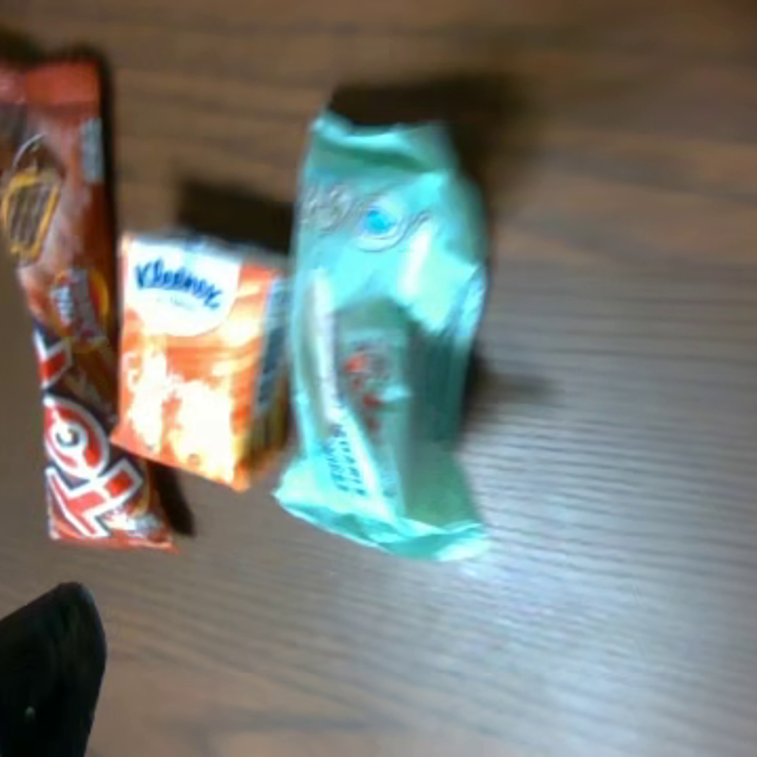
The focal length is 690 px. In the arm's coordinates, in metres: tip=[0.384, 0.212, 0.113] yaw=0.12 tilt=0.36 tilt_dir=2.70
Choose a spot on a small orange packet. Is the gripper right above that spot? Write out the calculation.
Small orange packet: pixel (205, 287)
Going straight down, the gripper lands at: (546, 400)
Offset right in the image ≈ -0.096 m
Offset up in the image ≈ 0.034 m
Image right, in the arm's axes = (cos(yaw), sin(yaw)) = (cos(0.12), sin(0.12)) = (0.993, 0.120)
Image up, in the arm's axes = (-sin(yaw), cos(yaw)) = (-0.120, 0.993)
Move = offset right × image right + offset up × image up = -0.096 × (0.993, 0.120) + 0.034 × (-0.120, 0.993) = (-0.099, 0.022) m
Goal = tip + move = (0.384, 0.212) + (-0.099, 0.022) = (0.285, 0.234) m
Length of the move = √((-0.099)² + 0.022²) = 0.101 m
Lined up (within 0.02 m)? 0.101 ≥ 0.02, so no
